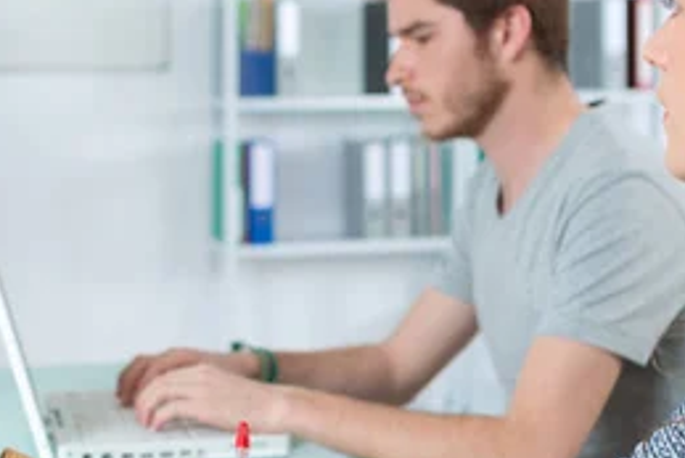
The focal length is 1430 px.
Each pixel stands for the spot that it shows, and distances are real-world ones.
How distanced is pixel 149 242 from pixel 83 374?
6.95ft

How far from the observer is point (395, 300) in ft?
14.2

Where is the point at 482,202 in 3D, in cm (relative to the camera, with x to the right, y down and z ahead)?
(19, -4, 193)

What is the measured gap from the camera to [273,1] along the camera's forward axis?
3858mm

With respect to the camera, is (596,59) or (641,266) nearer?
(641,266)

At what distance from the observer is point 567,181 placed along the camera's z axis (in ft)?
5.56

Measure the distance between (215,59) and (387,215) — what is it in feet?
2.16

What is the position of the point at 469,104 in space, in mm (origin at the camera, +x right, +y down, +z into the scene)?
(162, -160, 1842)

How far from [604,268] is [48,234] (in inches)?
105

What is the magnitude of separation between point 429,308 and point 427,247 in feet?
6.71

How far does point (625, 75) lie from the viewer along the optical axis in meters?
4.07

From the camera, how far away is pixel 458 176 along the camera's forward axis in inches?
158

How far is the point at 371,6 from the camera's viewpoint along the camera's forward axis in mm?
3894

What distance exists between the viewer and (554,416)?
1.51 m

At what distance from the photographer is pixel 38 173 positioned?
13.0 feet

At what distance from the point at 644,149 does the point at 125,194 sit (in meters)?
2.52

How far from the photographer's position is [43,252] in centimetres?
401

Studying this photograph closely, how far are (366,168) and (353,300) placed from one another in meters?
0.50

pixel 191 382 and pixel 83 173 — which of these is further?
pixel 83 173

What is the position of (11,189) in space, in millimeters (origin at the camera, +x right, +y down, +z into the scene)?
(-923, -110, 3954)

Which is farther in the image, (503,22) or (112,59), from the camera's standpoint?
(112,59)
